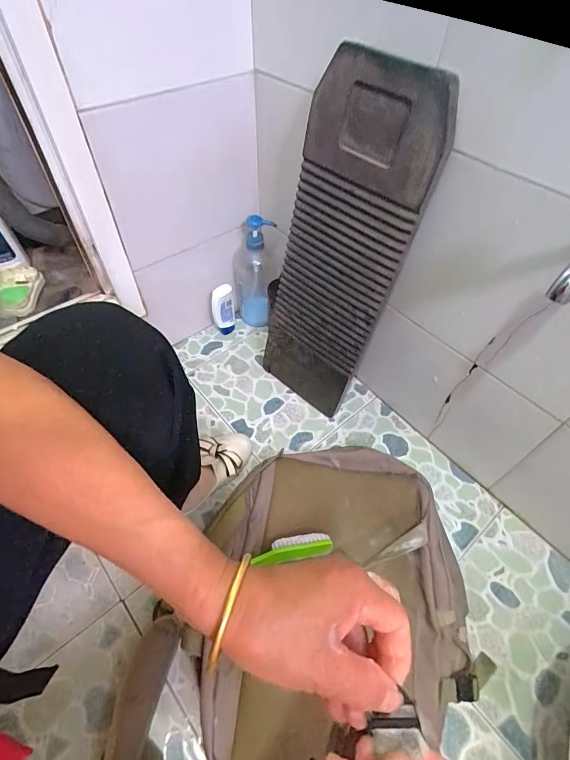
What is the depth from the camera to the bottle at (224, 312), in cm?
86.7
